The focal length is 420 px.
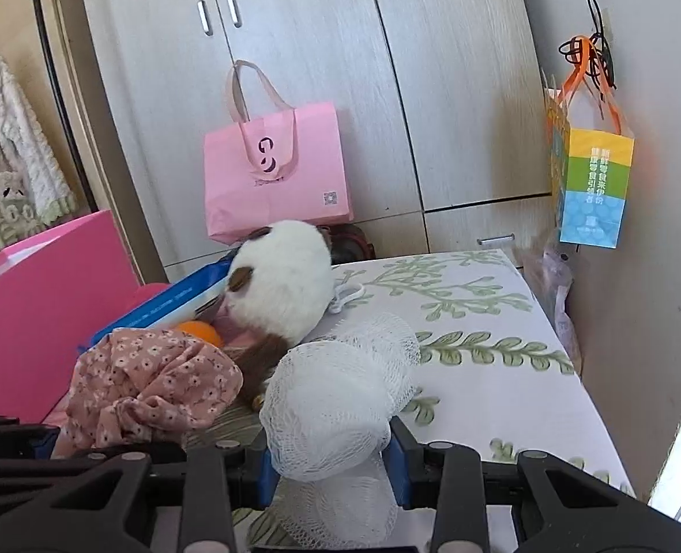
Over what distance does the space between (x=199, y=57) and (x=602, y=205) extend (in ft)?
2.92

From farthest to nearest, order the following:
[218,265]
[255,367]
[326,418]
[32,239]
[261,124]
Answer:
[261,124] > [32,239] > [218,265] > [255,367] > [326,418]

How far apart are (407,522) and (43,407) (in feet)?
0.91

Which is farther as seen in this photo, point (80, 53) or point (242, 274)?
point (80, 53)

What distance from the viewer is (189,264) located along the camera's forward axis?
1098mm

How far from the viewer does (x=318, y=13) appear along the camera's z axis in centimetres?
84.2

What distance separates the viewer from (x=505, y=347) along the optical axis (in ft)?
0.74

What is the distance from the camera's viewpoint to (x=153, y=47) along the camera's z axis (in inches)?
34.60

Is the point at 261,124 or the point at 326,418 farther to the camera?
the point at 261,124

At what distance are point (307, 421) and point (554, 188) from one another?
0.73 metres

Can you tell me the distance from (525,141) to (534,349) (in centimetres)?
86.0

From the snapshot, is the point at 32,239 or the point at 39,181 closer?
the point at 32,239

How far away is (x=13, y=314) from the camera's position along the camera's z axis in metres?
0.24

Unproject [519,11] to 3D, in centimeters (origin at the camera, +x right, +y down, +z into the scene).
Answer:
(41.0, -62.9, 79.8)

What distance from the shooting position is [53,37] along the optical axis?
3.095 feet

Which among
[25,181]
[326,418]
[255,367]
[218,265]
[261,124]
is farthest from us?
[25,181]

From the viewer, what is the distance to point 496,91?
884 mm

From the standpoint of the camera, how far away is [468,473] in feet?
0.26

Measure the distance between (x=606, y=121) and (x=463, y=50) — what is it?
447 mm

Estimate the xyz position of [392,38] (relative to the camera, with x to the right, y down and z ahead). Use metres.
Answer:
(0.116, -0.537, 0.856)

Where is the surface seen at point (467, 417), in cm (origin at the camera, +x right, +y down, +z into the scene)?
(5.8, 6.2, 18.1)

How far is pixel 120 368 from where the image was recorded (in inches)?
6.49

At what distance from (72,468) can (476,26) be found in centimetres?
103.5
